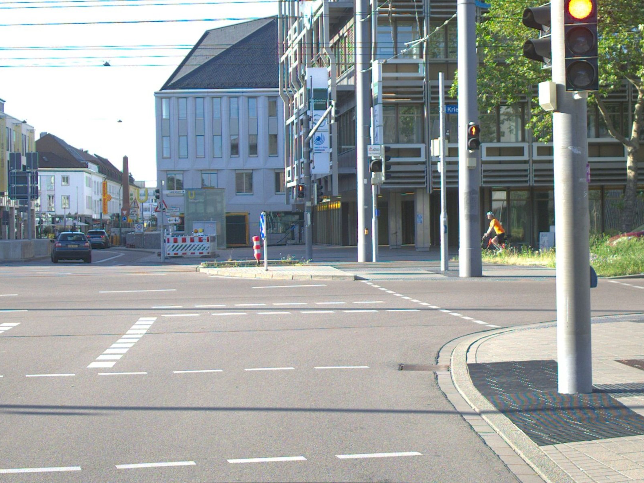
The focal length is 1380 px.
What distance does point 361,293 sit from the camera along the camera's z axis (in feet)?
83.0

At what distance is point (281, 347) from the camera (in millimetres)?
15527

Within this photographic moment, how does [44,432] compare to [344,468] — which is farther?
[44,432]

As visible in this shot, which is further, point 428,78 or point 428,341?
point 428,78

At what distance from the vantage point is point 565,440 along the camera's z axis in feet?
30.6

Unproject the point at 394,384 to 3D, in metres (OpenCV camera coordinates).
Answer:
(0.65, 1.28, 12.38)

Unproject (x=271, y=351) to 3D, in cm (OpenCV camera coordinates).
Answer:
(-55, 120, 1514)

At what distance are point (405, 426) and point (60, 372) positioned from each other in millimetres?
4497

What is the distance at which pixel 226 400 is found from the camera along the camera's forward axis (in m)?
11.3

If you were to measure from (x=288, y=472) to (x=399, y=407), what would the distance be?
9.65 feet

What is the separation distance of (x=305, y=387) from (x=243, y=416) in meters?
1.73

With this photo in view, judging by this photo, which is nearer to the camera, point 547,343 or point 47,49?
point 547,343

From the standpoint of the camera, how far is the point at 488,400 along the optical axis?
1143 cm

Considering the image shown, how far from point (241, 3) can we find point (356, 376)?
22428mm

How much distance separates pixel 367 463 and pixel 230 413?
2.20 metres

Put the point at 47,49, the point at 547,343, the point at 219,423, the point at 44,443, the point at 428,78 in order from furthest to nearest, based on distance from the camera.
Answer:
1. the point at 428,78
2. the point at 47,49
3. the point at 547,343
4. the point at 219,423
5. the point at 44,443

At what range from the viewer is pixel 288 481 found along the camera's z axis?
25.9 feet

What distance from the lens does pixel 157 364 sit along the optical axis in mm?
13978

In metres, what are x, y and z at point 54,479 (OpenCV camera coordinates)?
(-1.55, 1.37, 7.99)

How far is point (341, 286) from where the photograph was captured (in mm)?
26792

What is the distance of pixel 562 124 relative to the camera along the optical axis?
205 ft

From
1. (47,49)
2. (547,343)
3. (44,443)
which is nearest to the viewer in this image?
(44,443)

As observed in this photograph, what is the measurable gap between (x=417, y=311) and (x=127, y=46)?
50.6ft
